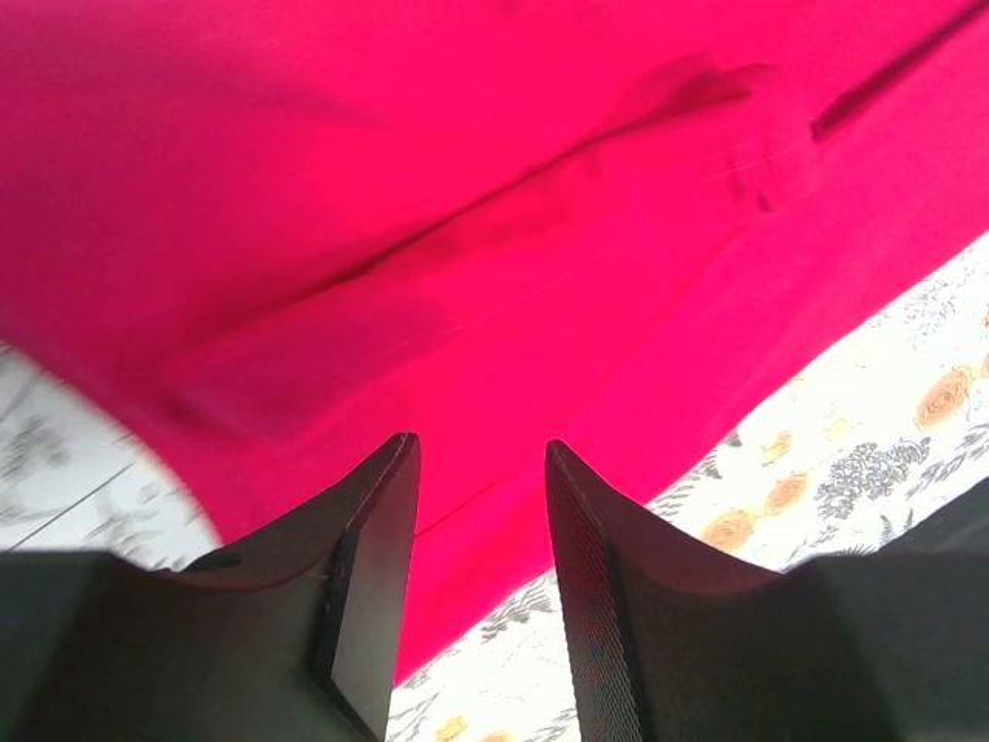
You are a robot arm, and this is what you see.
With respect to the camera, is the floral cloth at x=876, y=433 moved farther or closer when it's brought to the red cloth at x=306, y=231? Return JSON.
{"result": "closer"}
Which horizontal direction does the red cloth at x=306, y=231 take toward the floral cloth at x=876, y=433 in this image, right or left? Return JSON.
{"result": "right"}
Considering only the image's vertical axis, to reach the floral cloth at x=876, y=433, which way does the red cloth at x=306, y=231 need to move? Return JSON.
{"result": "down"}
